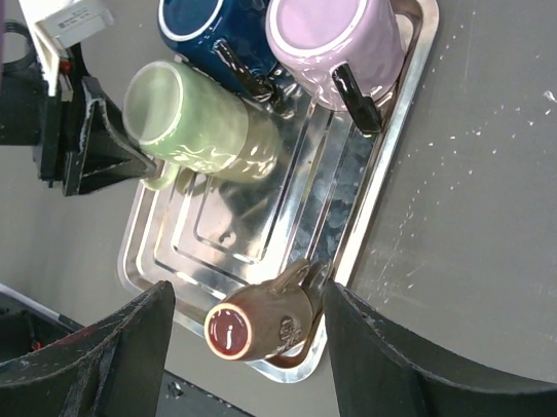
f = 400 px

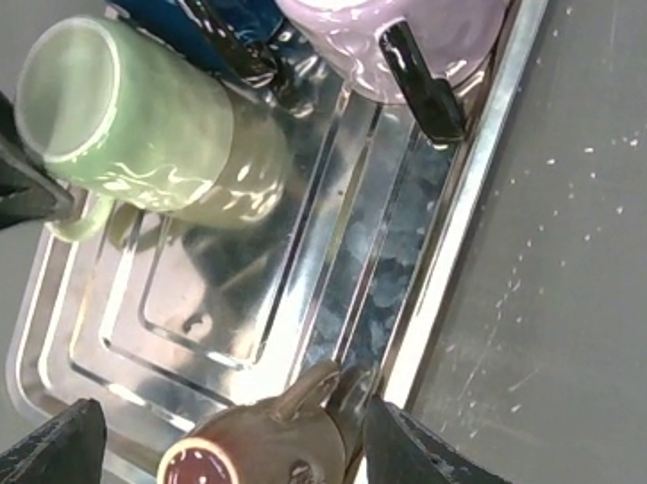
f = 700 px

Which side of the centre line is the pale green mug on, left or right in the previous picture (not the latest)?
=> left
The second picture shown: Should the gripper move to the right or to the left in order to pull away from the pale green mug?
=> right
